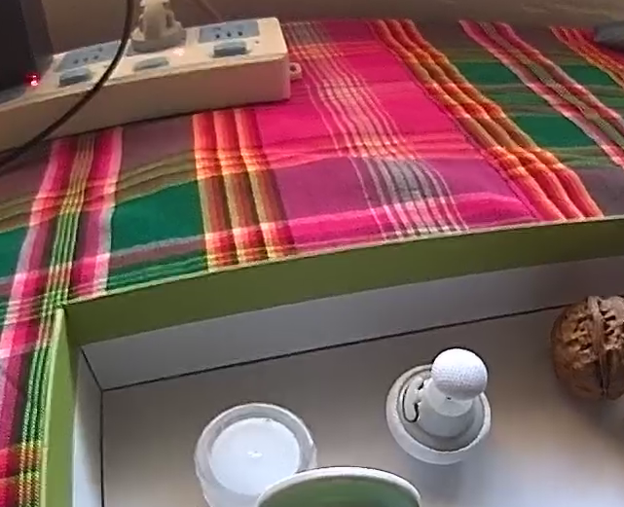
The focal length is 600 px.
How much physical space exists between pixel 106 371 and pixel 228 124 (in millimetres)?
161

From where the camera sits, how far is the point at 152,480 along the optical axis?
137 mm

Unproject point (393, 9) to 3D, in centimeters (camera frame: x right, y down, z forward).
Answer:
(6.1, -19.5, 44.4)

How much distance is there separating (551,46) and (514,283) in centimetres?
30.2

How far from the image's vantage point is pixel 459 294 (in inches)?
6.52

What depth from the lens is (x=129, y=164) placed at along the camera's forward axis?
263mm

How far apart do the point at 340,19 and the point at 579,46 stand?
0.176 metres

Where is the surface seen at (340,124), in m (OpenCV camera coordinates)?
(0.013, -0.062, 0.281)

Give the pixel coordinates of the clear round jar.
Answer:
[252,452]

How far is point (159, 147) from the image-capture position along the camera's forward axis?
274 mm

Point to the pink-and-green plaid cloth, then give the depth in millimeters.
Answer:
(335, 158), 247 millimeters

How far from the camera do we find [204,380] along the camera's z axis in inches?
6.34

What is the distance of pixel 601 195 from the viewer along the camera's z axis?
0.235 meters

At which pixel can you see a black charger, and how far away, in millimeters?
(3,23), 271 millimeters

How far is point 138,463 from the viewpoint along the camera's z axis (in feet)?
0.463

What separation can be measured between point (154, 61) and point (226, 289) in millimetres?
193

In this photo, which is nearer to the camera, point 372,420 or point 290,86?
point 372,420

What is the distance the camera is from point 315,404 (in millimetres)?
154

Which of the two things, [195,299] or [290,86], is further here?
[290,86]
